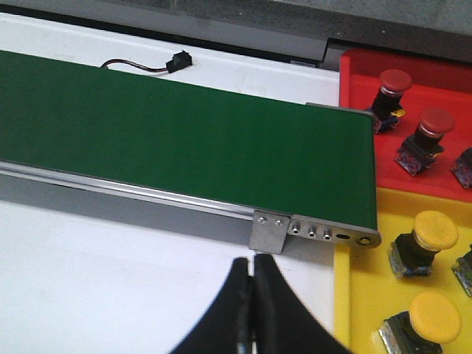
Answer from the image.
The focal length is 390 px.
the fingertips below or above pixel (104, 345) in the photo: above
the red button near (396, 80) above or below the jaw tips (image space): above
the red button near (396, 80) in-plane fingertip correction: right by 16.8 cm; up by 1.9 cm
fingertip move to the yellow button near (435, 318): right by 13.2 cm; down by 12.5 cm; forward by 13.6 cm
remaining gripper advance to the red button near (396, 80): 37.6 cm
